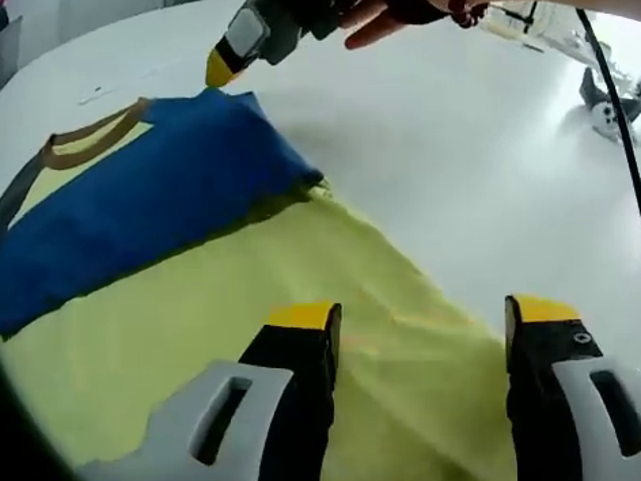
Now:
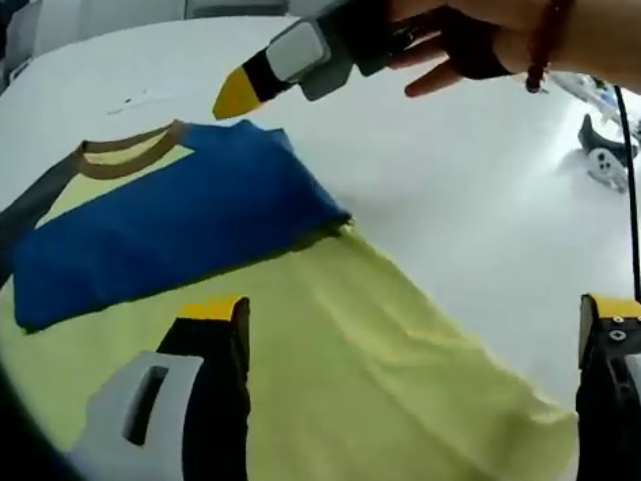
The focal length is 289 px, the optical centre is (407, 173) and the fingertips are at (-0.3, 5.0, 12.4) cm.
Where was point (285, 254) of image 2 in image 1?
[251, 224]
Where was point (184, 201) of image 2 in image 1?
[141, 178]
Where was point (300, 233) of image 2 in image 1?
[266, 197]
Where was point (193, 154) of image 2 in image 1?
[153, 128]
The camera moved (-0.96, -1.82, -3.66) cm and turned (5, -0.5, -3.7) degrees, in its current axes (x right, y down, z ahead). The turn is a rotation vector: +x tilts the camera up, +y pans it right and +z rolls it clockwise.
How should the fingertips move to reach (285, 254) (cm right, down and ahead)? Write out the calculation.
In image 1: (251, 224)
Lens distortion: too large to triangulate
Depth ≈ 17.3 cm
Right of the camera ≈ -8.0 cm
Down from the camera ≈ 5.4 cm
From the fingertips = (right, down, depth) − fingertips = (-8.0, 5.4, 17.3) − (-0.3, 5.0, 12.4) = (-7.7, 0.4, 4.9) cm
Is that point where the fingertips would close? no
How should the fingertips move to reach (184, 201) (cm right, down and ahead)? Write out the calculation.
In image 1: (141, 178)
Lens distortion: too large to triangulate
Depth ≈ 16.7 cm
Right of the camera ≈ -16.7 cm
Down from the camera ≈ 2.1 cm
From the fingertips = (right, down, depth) − fingertips = (-16.7, 2.1, 16.7) − (-0.3, 5.0, 12.4) = (-16.4, -2.9, 4.3) cm
Is that point where the fingertips would close? no
